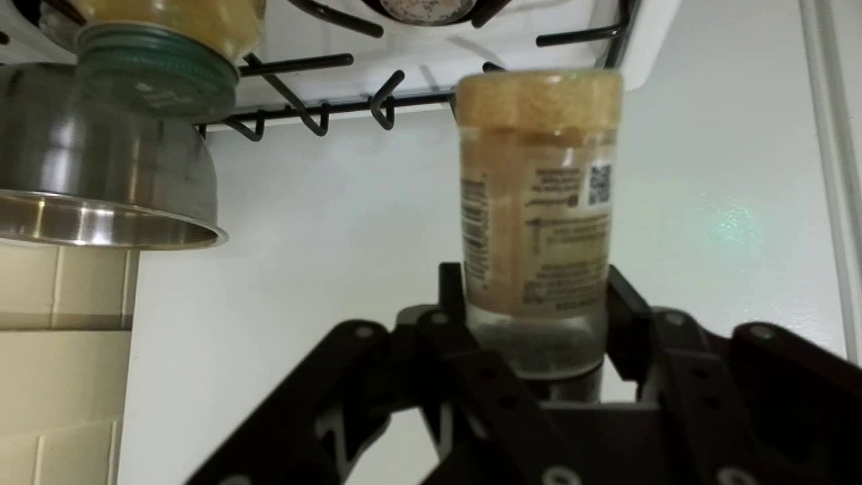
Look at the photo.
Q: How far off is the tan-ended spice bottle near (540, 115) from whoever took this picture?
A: 11.5 cm
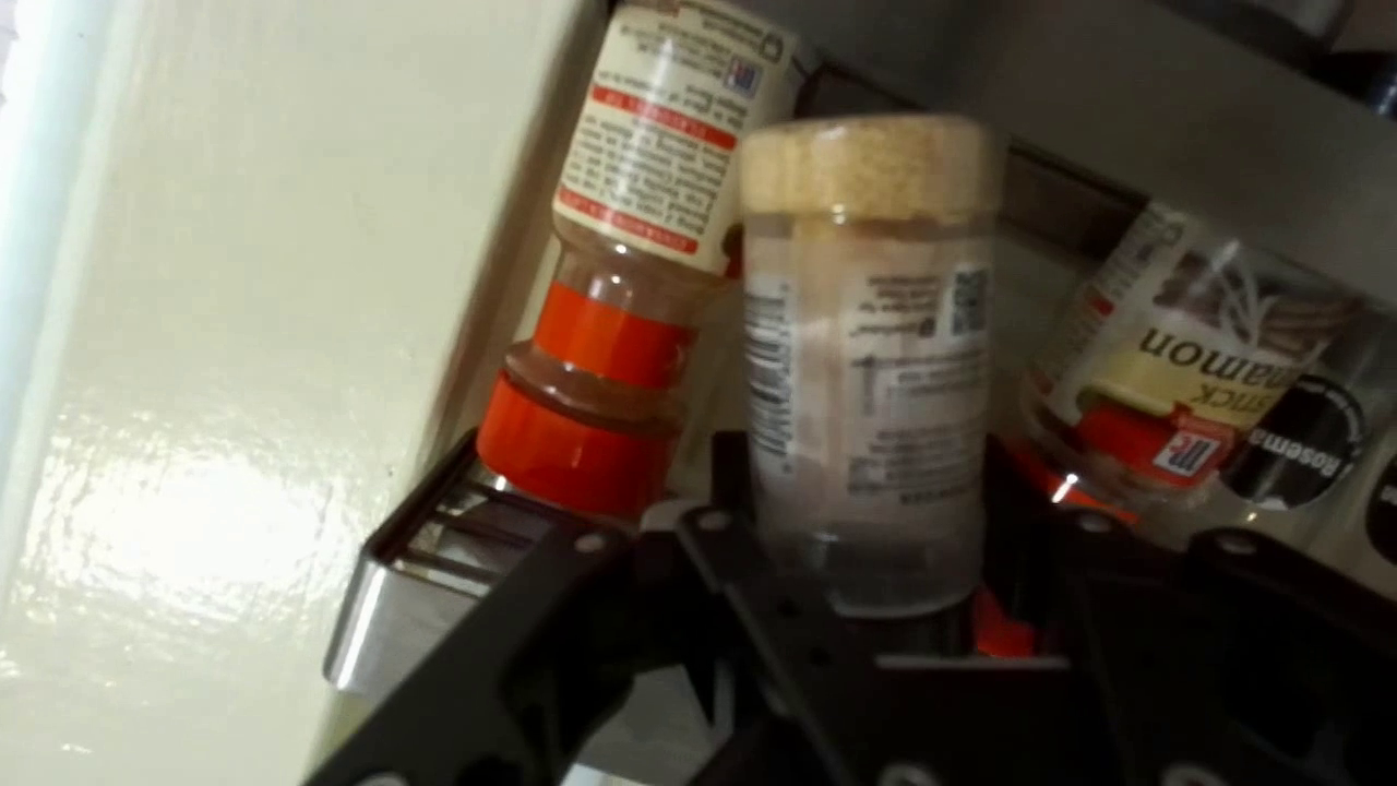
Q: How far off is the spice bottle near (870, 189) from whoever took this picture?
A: 11.6 cm
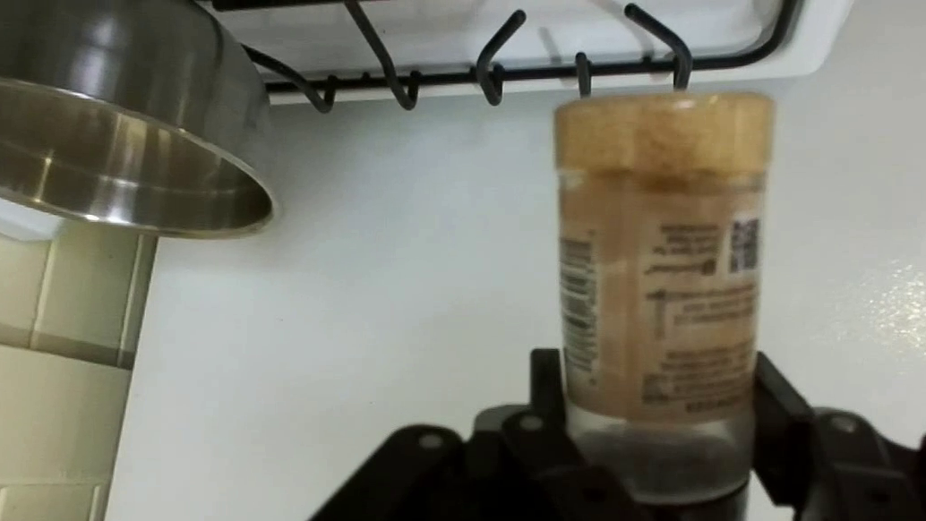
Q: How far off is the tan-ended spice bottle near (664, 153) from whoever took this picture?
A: 11.6 cm
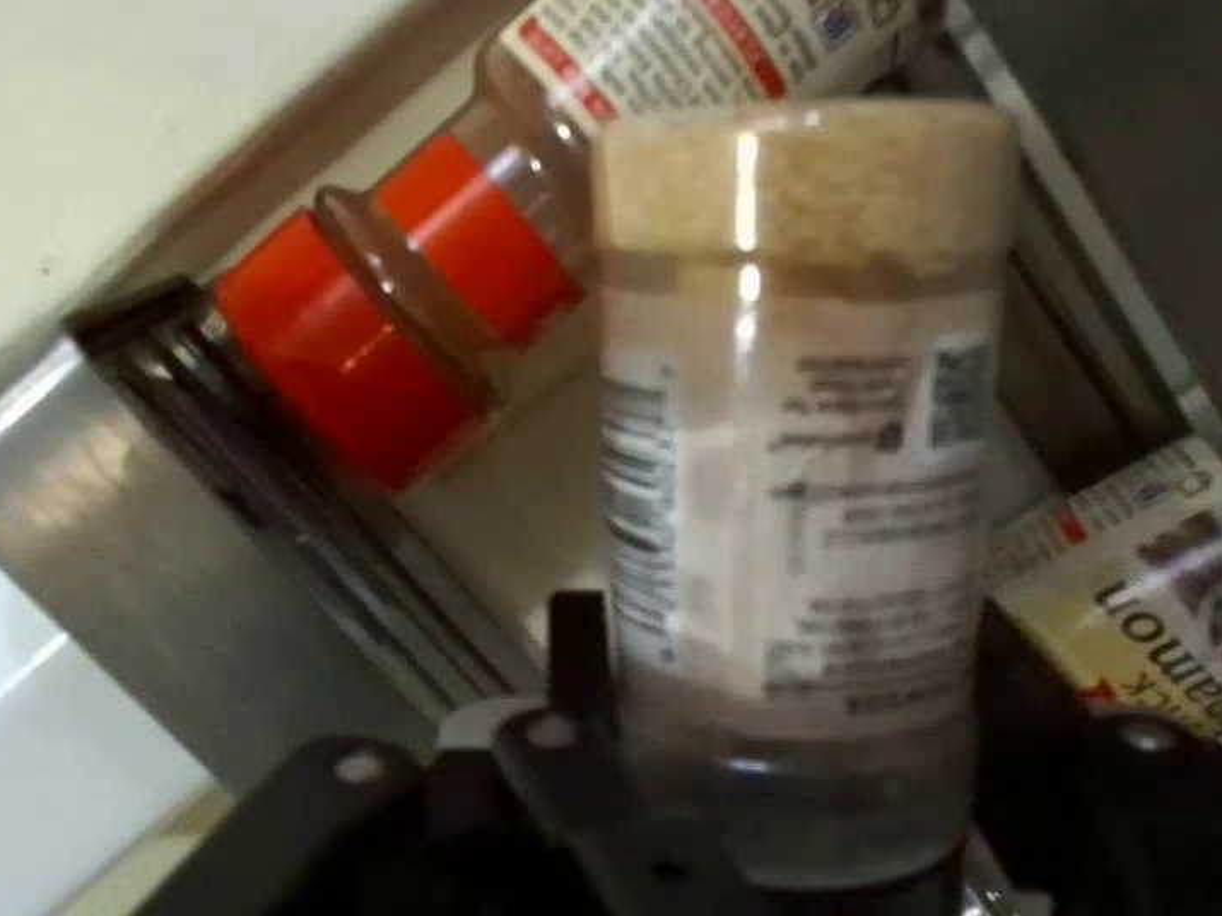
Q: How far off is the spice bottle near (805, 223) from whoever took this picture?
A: 11.7 cm
